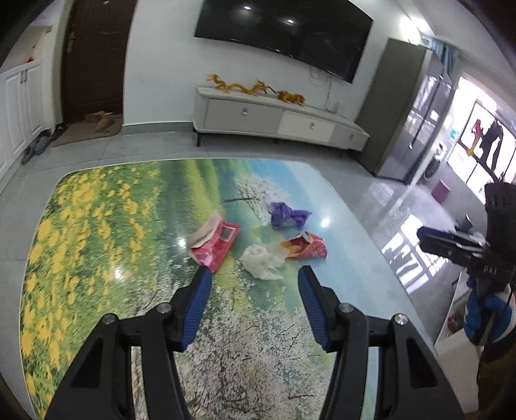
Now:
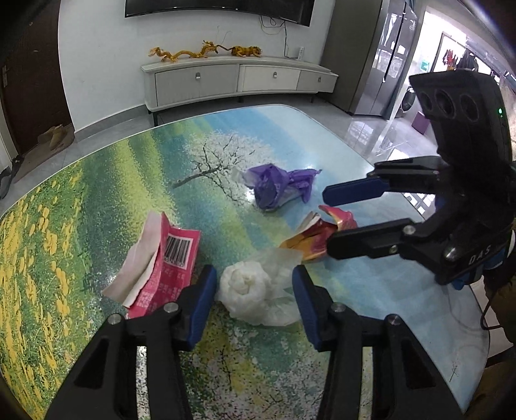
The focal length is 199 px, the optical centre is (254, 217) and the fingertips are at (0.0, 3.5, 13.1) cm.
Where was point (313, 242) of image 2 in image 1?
[296, 248]
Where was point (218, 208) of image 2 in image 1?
[249, 220]
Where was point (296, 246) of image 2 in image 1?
[287, 247]
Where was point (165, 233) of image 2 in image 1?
[223, 222]
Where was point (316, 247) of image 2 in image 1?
[297, 251]
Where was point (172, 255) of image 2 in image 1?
[222, 233]
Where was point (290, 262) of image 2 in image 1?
[281, 254]
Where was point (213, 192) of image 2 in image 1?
[247, 210]
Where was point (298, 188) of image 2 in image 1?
[296, 220]
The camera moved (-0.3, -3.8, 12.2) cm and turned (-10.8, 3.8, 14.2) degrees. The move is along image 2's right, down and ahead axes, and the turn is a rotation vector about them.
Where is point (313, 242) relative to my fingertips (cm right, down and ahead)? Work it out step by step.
Match in image 1: (296, 248)
Lens distortion: small
Corrected for the turn = (296, 248) rotated by (10.8, -3.8, -14.2) degrees = (284, 201)
Parallax in y = 201 - 242 = -41 px
Pixels from centre = 201 - 217 = -16 px
Depth = (focal length · move down - pixels from centre · move ahead) / parallax = (199 · (-3.8) - (-16) · 12.2) / (-41) = (-756.2 - (-195.2)) / (-41) = -561 / (-41) = 13.7 cm
Right of the camera ≈ 4.2 cm
Down from the camera ≈ 1.8 cm
Offset = (right, down, depth) - fingertips = (4.2, 1.8, 13.7) - (0.0, 3.5, 13.1) = (4.2, -1.7, 0.6) cm
Between the fingers? maybe
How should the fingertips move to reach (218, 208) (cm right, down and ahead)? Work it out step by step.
Match in image 1: (249, 220)
Lens distortion: small
Corrected for the turn = (249, 220) rotated by (10.8, -3.8, -14.2) degrees = (232, 185)
Parallax in y = 185 - 208 = -23 px
Pixels from centre = 185 - 217 = -32 px
Depth = (focal length · move down - pixels from centre · move ahead) / parallax = (199 · (-3.8) - (-32) · 12.2) / (-23) = (-756.2 - (-390.4)) / (-23) = -365.8 / (-23) = 15.9 cm
Right of the camera = (x - centre x) · depth / focal length = (218 - 254) · 15.9 / 199 = -2.9 cm
Down from the camera = (y - centre y) · depth / focal length = (208 - 217) · 15.9 / 199 = -0.7 cm
Offset = (right, down, depth) - fingertips = (-2.9, -0.7, 15.9) - (0.0, 3.5, 13.1) = (-2.9, -4.2, 2.8) cm
Between the fingers? no
